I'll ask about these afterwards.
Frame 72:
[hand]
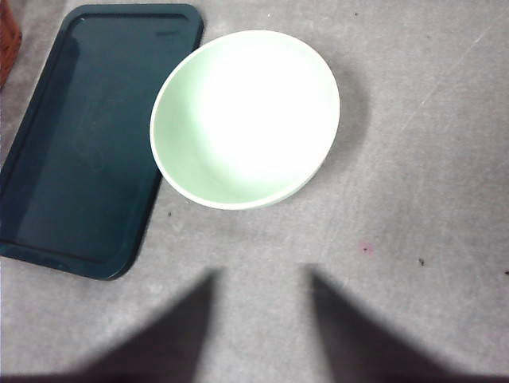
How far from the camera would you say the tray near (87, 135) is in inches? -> 13.3 in
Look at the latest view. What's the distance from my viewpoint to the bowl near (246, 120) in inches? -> 12.4 in
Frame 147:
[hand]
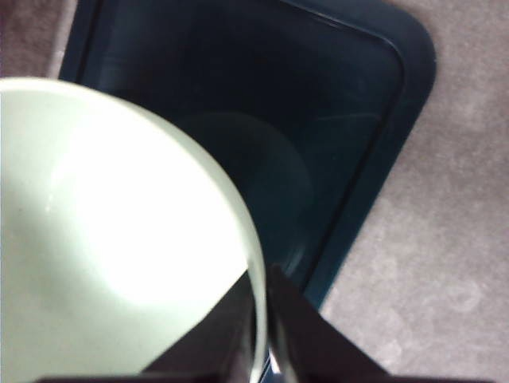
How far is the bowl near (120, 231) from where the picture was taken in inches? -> 6.1 in
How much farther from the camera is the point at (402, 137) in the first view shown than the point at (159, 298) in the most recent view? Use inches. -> 4.9 in
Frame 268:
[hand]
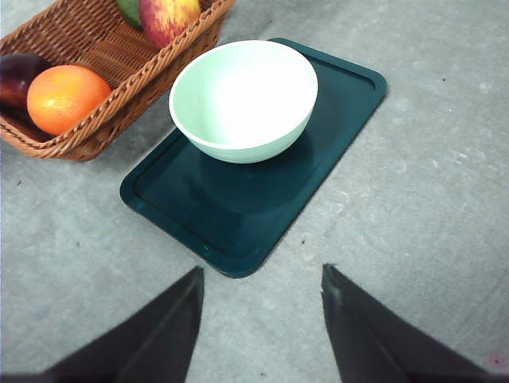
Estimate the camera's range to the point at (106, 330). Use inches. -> 11.4 in
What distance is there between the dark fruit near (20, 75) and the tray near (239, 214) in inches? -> 10.4 in
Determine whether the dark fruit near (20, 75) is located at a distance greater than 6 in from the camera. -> yes
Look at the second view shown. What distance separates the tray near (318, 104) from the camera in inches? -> 6.0 in
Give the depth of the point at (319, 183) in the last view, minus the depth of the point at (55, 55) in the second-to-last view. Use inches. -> 6.0 in
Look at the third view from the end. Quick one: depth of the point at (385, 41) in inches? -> 12.0 in
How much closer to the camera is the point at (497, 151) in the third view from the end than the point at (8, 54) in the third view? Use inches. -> 5.6 in
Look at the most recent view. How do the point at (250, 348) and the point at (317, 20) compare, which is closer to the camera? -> the point at (250, 348)
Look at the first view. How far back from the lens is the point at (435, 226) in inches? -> 10.0 in
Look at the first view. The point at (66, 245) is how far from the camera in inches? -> 12.1 in
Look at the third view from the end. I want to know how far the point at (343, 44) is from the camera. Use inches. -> 12.4 in
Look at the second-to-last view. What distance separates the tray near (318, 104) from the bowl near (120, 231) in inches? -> 3.9 in
